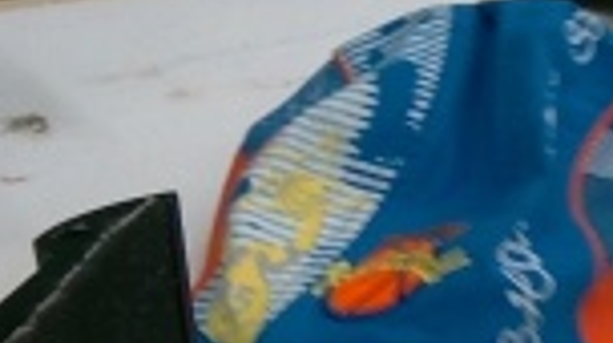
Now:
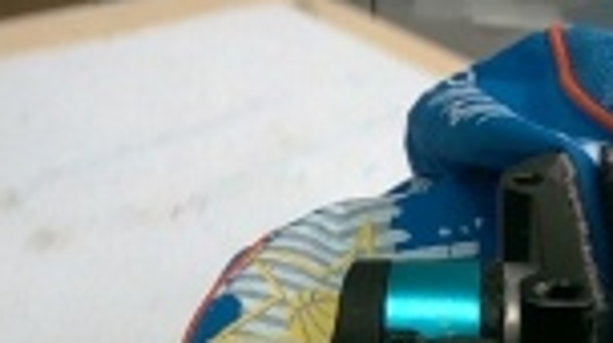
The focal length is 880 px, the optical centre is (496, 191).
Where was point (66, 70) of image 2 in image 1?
out of view
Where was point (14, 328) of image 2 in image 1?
[153, 143]
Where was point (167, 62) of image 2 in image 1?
out of view
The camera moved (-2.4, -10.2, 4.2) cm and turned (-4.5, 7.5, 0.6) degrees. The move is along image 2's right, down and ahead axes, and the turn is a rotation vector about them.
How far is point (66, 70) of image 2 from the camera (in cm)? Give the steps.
Match in image 1: out of view, so can't triangulate
Depth by eye: about 50.8 cm
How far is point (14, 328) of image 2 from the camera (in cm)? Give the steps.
Match in image 1: (153, 143)
Lens distortion: small
Corrected for the turn = (153, 143) rotated by (4.5, -7.5, -0.6) degrees = (8, 72)
Parallax in y = 72 - 328 = -256 px
Pixels from centre = 72 - 191 = -119 px
Depth = (focal length * move down - pixels from centre * move ahead) / parallax = (880 * (-10.2) - (-119) * 4.2) / (-256) = (-8976 - (-499.8)) / (-256) = -8476.2 / (-256) = 33.1 cm
